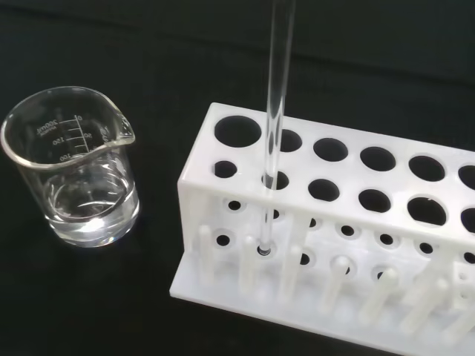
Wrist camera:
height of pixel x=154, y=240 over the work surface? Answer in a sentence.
Its height is 0.0 cm.
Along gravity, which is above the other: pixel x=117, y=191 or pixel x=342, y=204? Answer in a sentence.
It's pixel x=342, y=204.
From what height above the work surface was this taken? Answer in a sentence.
The camera is at 29.3 cm.
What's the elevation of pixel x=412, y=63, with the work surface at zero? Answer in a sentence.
It's 0.0 cm up.
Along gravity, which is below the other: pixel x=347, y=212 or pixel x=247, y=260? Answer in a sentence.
Pixel x=247, y=260 is lower.
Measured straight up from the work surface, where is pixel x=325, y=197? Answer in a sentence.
It's 8.2 cm up.
